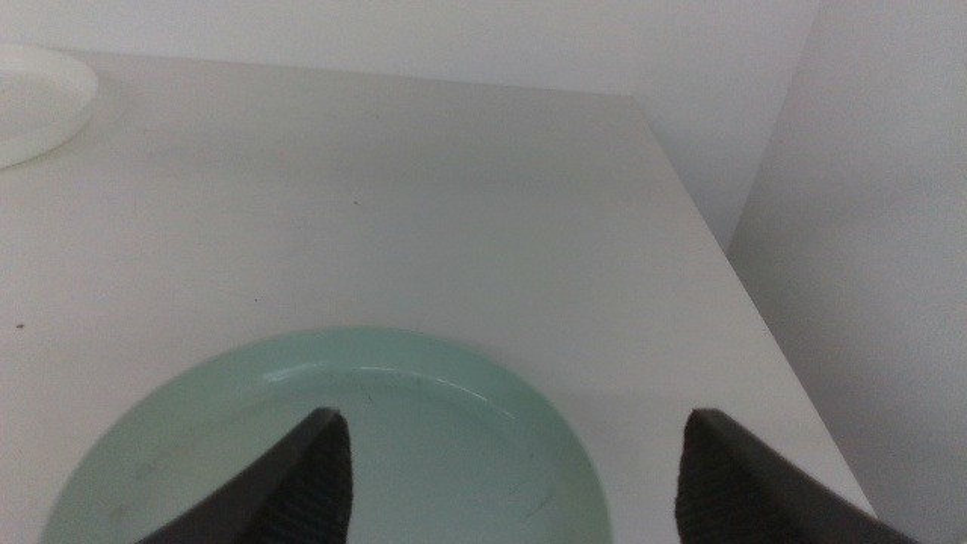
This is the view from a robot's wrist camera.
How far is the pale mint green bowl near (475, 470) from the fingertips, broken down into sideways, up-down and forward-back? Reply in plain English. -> About 0.01 meters to the left, 0.09 meters down and 0.12 meters forward.
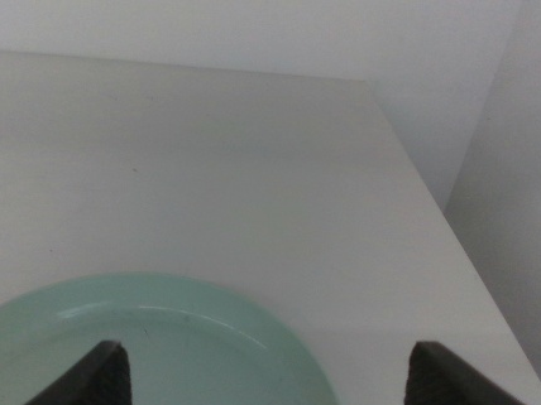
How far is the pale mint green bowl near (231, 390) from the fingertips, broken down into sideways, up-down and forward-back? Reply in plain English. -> About 0.01 meters to the left, 0.09 meters down and 0.12 meters forward.
